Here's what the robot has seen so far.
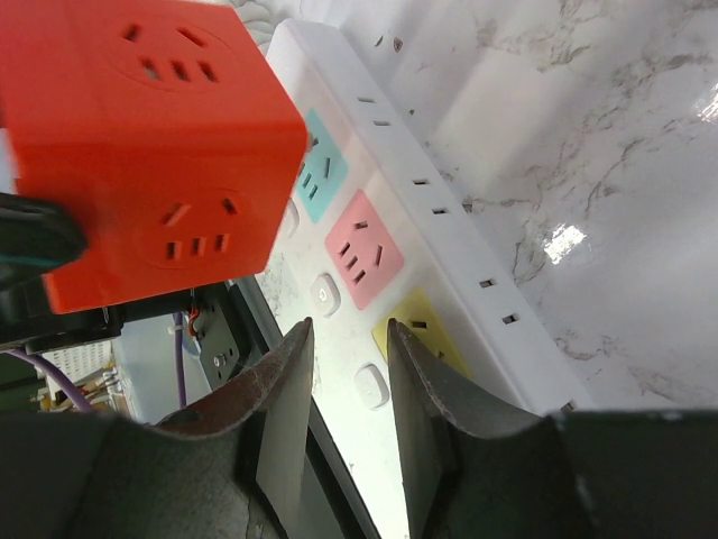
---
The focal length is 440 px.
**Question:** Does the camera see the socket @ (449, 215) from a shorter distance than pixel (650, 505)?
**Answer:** Nope.

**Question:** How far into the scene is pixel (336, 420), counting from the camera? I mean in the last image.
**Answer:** 251 millimetres.

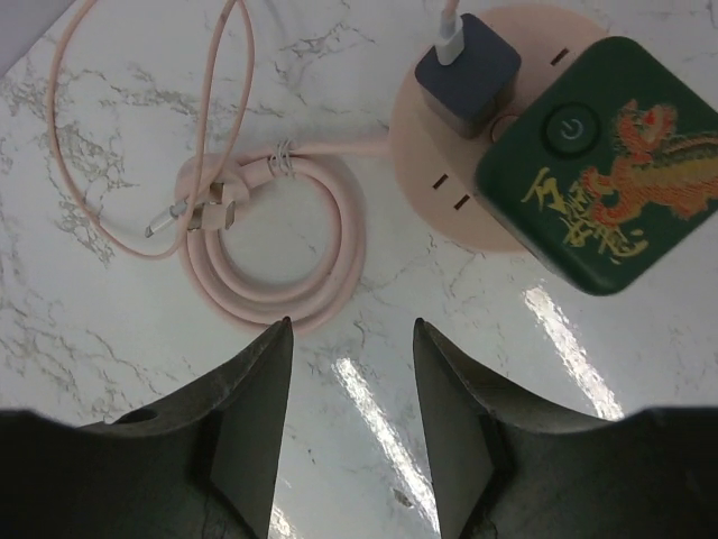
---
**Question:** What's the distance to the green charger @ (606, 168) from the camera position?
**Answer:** 120 millimetres.

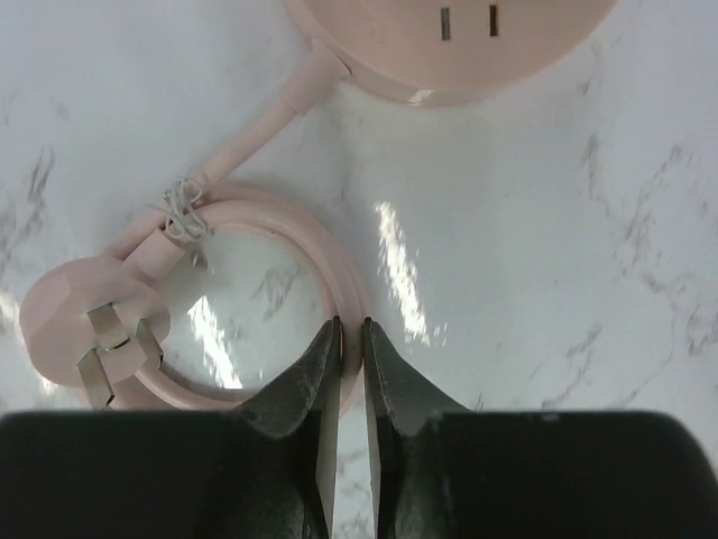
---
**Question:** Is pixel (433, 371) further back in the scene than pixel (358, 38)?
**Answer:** Yep.

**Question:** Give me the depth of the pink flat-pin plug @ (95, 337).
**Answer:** 119 millimetres.

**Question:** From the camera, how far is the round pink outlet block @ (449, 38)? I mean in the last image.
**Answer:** 120 millimetres.

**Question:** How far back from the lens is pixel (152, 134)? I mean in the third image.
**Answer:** 140 millimetres.

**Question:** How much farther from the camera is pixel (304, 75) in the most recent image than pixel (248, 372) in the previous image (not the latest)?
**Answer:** 36 millimetres.

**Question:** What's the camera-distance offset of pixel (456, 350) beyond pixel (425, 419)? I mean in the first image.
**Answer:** 52 millimetres.

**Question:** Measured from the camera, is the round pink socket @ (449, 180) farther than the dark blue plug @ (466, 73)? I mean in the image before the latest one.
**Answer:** Yep.

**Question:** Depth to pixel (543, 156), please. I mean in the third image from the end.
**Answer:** 133 millimetres.

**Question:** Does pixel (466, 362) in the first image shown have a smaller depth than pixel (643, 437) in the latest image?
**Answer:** Nope.

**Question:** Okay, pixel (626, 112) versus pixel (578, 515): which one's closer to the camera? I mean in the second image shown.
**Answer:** Pixel (578, 515).

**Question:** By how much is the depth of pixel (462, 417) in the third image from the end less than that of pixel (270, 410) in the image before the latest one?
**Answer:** 38 millimetres.

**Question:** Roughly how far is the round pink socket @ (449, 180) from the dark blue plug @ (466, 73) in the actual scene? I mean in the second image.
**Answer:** 49 millimetres.

